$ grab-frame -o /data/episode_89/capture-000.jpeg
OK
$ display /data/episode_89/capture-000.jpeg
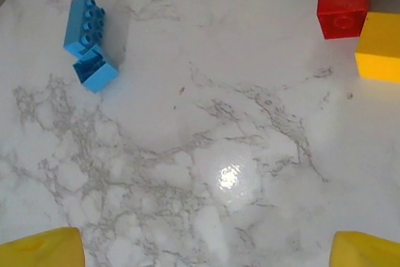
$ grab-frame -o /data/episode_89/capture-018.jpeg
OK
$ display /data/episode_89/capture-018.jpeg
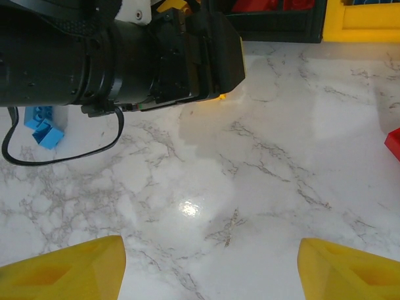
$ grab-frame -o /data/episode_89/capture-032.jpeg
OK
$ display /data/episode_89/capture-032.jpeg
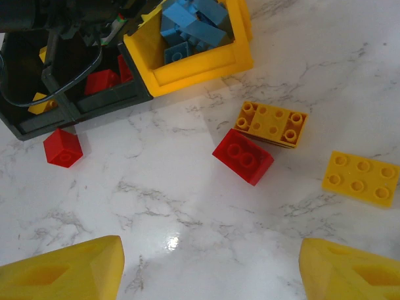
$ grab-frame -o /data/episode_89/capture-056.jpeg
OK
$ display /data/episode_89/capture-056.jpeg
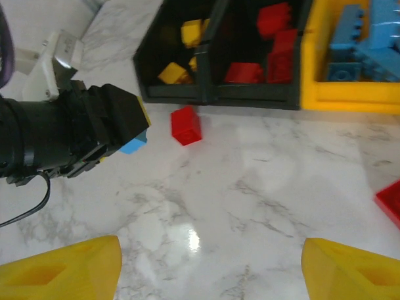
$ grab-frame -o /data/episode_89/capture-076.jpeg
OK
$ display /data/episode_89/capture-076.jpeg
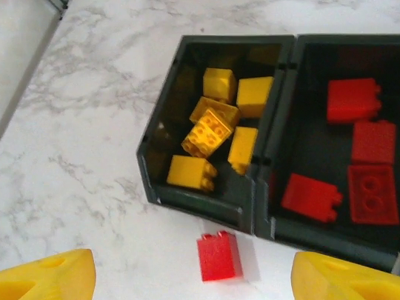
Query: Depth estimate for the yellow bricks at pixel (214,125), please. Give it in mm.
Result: 299 mm
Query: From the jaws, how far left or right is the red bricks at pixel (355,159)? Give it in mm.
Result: right: 145 mm
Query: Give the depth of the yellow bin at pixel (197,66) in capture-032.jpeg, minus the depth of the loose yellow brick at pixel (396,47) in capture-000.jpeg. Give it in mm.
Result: 44 mm
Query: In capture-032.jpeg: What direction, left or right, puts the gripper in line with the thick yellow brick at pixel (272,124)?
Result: right
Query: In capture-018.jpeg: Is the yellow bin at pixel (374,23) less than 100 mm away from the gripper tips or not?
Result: no
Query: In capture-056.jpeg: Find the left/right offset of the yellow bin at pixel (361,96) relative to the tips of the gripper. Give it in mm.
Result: right: 143 mm
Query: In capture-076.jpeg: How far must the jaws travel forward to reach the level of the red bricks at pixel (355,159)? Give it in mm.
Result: 167 mm
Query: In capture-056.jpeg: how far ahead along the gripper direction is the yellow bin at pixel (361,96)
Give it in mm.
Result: 178 mm
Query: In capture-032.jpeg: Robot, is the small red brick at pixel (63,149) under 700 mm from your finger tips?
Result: yes
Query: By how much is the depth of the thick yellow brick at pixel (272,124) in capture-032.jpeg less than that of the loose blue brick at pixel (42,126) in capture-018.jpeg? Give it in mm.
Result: 143 mm
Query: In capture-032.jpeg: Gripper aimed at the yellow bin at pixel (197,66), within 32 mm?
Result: no
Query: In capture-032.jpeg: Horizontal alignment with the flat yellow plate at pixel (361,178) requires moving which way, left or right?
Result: right
